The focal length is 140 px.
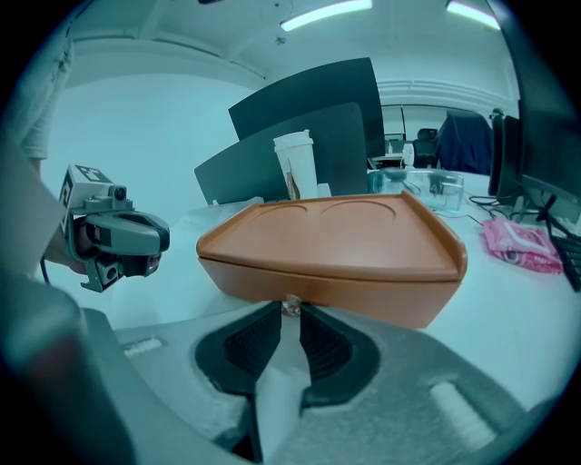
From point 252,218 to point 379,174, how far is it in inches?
14.16

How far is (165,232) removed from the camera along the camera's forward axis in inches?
4.44

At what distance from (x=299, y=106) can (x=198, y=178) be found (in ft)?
2.054

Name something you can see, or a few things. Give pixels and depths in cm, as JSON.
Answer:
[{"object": "drawer", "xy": [363, 295], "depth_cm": 8.2}, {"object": "paper cup", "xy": [297, 163], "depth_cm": 27.2}]

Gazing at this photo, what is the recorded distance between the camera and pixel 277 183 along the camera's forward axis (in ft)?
1.500

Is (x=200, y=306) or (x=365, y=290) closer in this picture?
(x=365, y=290)

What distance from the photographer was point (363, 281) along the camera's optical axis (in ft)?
0.258

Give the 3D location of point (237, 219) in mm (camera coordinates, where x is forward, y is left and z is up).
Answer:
(207, 85, 20)

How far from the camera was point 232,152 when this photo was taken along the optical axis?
18.23 inches

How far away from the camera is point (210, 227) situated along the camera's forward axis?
404 millimetres

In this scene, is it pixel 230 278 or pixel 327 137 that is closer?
pixel 230 278

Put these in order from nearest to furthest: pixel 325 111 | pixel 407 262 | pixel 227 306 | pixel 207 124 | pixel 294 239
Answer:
pixel 407 262, pixel 294 239, pixel 227 306, pixel 325 111, pixel 207 124

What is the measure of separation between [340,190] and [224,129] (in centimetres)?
96.9

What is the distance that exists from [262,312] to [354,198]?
7.05 inches

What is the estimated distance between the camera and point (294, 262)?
0.325 ft

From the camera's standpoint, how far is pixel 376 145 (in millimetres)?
403

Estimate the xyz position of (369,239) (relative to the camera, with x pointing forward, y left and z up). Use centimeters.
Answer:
(10.2, -6.4, -0.6)

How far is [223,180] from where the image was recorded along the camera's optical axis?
0.569 metres
